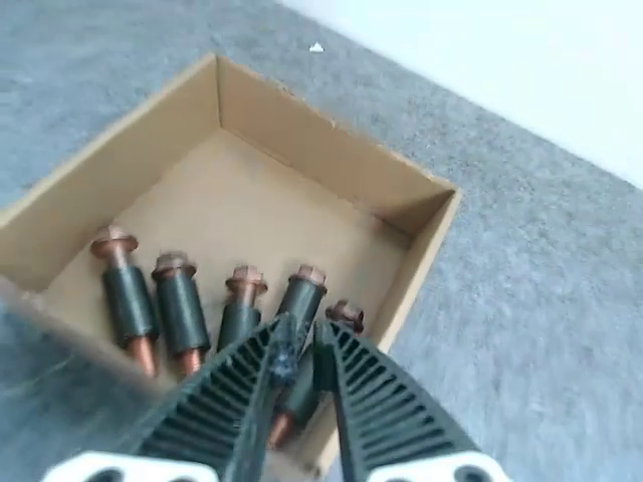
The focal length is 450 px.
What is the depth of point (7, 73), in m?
0.27
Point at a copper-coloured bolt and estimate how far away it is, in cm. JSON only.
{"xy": [345, 311], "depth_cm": 21.4}
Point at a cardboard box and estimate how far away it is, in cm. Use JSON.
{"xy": [224, 171], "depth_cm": 26.3}
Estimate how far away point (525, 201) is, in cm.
31.4
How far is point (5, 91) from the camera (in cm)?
26.0
